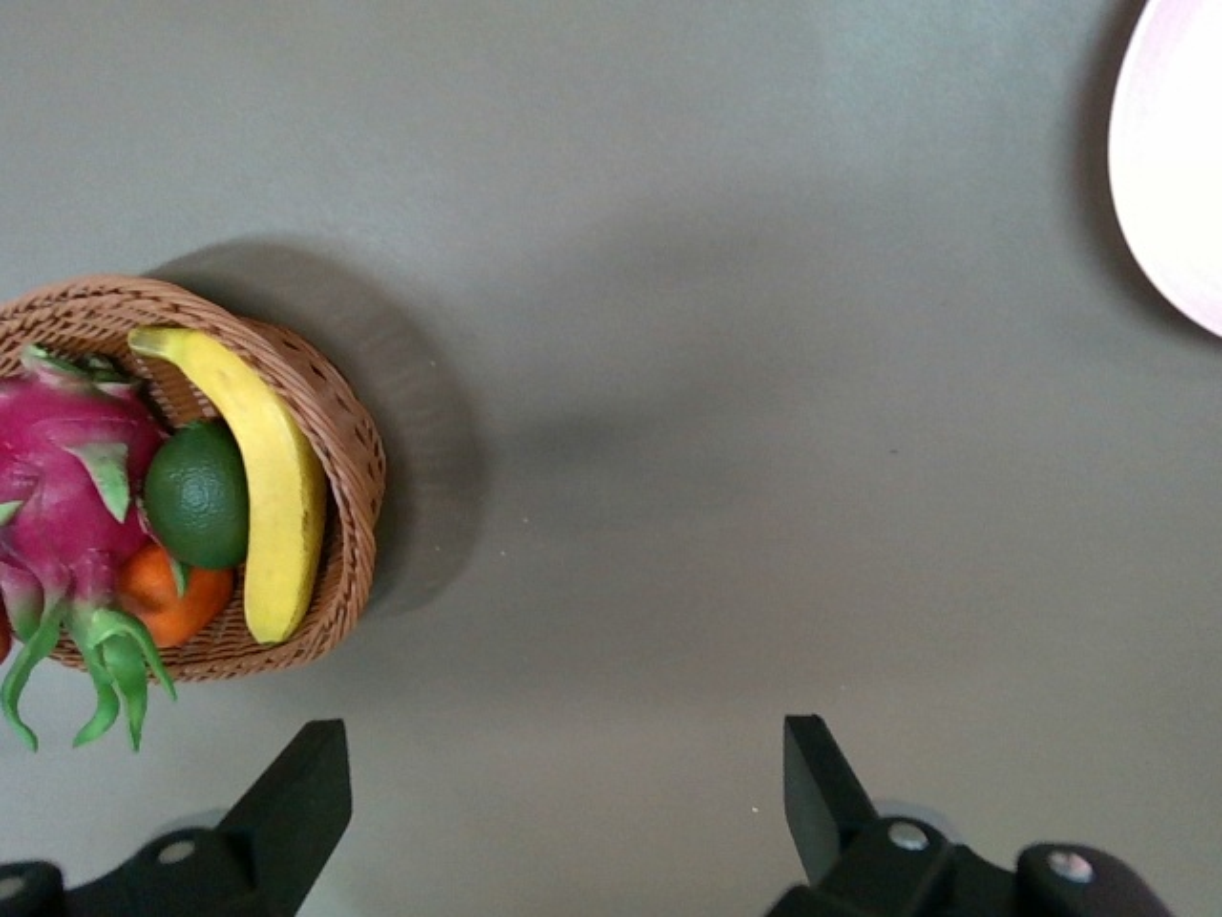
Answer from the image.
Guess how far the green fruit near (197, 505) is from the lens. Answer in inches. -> 15.8
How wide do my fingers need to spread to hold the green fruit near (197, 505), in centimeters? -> 5.6
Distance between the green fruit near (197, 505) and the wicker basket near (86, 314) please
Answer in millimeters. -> 115
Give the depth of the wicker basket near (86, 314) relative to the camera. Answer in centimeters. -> 38.8
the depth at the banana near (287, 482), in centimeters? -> 40.1
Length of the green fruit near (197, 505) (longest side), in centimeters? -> 8.0
